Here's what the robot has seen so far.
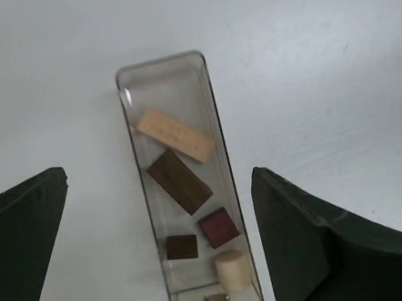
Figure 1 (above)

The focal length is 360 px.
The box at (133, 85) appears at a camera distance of 14.1 inches.
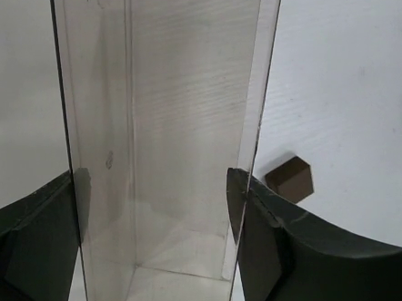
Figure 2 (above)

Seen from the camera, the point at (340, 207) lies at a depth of 13.1 inches.
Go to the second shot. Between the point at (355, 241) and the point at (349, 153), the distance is 9.5 inches.
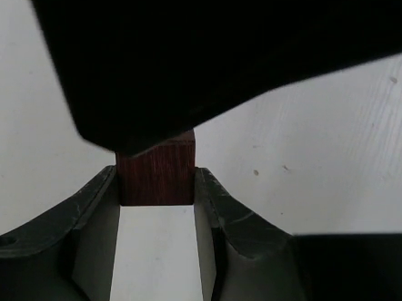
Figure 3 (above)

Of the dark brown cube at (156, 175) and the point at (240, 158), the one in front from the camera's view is the dark brown cube at (156, 175).
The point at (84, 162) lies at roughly 14.1 inches from the camera.
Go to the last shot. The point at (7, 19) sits 13.9 inches from the camera.
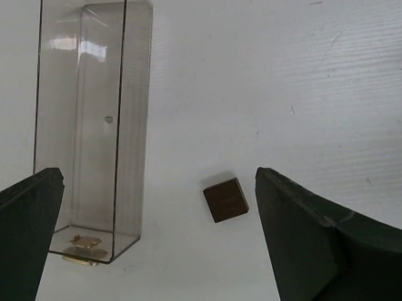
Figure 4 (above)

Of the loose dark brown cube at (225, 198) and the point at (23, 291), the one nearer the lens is the point at (23, 291).
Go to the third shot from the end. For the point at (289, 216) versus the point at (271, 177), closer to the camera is the point at (289, 216).
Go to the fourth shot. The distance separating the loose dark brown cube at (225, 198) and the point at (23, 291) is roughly 8.2 inches.
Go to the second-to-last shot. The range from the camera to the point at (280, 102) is 13.1 inches.
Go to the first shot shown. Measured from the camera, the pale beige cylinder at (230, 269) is 13.6 inches away.
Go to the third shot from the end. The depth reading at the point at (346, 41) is 9.2 inches.
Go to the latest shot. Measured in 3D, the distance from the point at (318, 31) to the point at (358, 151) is 4.0 inches.
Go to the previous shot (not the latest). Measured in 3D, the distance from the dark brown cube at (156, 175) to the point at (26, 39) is 11.8 inches.
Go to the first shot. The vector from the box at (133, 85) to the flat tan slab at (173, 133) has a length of 2.5 inches.
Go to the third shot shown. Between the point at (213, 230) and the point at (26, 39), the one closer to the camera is the point at (213, 230).
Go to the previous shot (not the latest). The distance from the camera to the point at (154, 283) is 14.3 inches.
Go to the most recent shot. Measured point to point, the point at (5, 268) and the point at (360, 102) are 10.7 inches apart.
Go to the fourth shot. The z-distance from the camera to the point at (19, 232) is 4.2 inches.
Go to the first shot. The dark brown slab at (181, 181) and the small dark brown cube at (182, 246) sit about 2.7 inches from each other.
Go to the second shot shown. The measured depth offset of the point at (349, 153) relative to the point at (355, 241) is 8.8 inches.
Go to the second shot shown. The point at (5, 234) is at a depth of 3.0 inches.
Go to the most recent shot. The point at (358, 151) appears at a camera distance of 11.4 inches.
